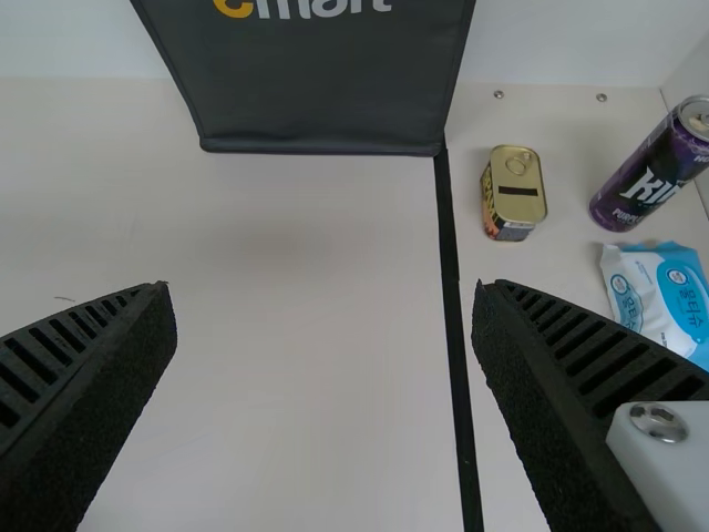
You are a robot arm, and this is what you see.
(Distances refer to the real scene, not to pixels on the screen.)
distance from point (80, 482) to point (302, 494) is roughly 35.1 centimeters
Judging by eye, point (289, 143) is 52.5 centimeters from the camera.
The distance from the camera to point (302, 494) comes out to 38.2 centimeters.
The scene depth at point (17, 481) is 6.3 centimeters.
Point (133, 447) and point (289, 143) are 36.2 centimeters apart.
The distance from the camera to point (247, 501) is 37.8 centimeters.
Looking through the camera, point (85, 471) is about 7.4 centimeters away.
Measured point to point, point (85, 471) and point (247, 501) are 35.3 centimeters apart.
